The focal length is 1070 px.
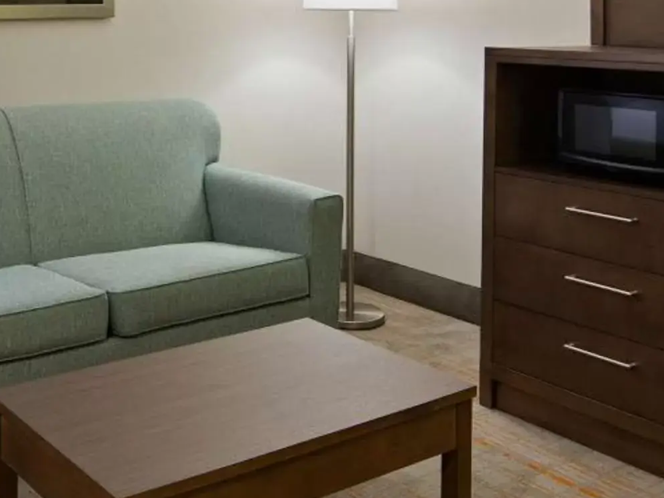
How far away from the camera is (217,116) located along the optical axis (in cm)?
426

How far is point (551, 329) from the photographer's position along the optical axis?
320 cm

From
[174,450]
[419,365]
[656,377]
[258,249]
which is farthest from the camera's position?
[258,249]

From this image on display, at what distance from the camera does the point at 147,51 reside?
13.1 feet

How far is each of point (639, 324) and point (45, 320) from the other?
1.58m

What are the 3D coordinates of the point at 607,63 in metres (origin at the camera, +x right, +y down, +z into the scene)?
(0.73, -0.51, 2.97)

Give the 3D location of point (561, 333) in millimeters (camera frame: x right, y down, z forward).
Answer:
(635, 230, 3178)

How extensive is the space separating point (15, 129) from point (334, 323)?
1.25 meters

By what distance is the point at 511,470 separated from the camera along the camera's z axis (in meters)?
3.02

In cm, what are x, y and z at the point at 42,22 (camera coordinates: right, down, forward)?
(-103, -81, 369)

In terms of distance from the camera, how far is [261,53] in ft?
14.4

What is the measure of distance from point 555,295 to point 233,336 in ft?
3.22

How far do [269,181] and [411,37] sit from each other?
3.58 feet

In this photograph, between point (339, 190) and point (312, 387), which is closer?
point (312, 387)

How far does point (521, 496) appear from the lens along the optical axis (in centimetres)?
287

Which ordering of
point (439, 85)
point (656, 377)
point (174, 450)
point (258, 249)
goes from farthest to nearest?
point (439, 85), point (258, 249), point (656, 377), point (174, 450)

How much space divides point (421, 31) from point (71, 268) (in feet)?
6.10

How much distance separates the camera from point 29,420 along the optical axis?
206 cm

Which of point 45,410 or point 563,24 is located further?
point 563,24

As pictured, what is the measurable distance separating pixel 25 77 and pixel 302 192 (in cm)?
108

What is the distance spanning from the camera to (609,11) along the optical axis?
3608mm

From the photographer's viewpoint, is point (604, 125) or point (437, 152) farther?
point (437, 152)

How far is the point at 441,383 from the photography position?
2391 millimetres
